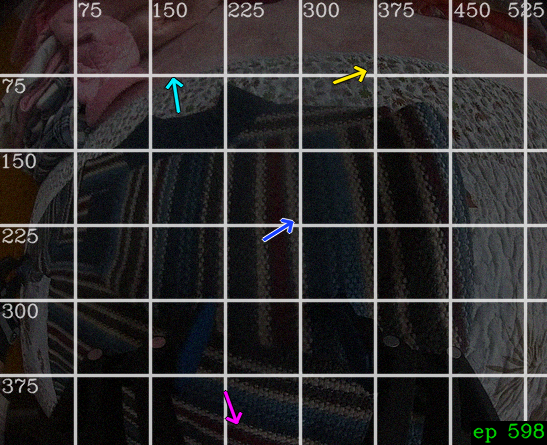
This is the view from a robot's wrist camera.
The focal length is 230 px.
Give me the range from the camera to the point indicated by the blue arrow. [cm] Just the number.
14.7
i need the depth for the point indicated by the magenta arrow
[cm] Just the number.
11.8
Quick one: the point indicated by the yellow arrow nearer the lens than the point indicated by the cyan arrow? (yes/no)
yes
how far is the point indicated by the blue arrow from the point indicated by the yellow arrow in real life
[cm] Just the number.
20.2
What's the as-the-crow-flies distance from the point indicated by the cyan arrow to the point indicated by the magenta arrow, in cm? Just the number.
44.5
